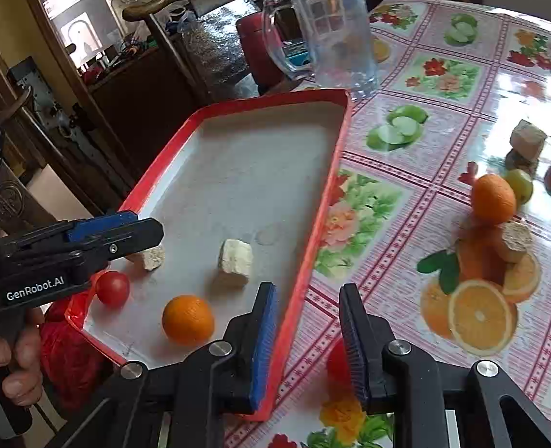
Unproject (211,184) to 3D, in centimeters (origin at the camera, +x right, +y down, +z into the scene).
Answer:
(-6.5, -4.0, 29.7)

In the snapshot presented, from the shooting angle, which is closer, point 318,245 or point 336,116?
point 318,245

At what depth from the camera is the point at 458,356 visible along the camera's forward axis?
0.426 feet

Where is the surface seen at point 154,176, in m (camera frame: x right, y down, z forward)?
(-0.137, -0.053, 0.314)

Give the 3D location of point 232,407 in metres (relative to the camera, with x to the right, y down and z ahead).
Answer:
(-0.012, 0.049, 0.068)

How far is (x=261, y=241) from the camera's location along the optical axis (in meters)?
0.228

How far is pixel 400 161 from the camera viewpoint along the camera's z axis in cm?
23.4

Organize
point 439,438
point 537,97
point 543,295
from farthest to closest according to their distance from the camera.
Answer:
1. point 537,97
2. point 543,295
3. point 439,438

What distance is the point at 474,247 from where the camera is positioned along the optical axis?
165 millimetres

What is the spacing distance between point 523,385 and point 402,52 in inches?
16.24

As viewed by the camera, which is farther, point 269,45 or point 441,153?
point 269,45

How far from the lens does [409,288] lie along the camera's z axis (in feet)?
0.548

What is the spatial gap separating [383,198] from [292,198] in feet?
0.243

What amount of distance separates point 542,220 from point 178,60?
2.426 ft

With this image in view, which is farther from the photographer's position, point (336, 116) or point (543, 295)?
point (336, 116)

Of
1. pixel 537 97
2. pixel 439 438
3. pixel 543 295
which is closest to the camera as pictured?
pixel 439 438

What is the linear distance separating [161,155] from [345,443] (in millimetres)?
323

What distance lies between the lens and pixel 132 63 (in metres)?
0.913

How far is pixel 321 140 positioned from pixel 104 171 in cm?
111.0

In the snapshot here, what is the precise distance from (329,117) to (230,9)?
556 mm

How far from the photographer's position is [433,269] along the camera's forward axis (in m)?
0.168

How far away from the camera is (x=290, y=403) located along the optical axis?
0.486 feet

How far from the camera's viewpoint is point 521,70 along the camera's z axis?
24.2cm
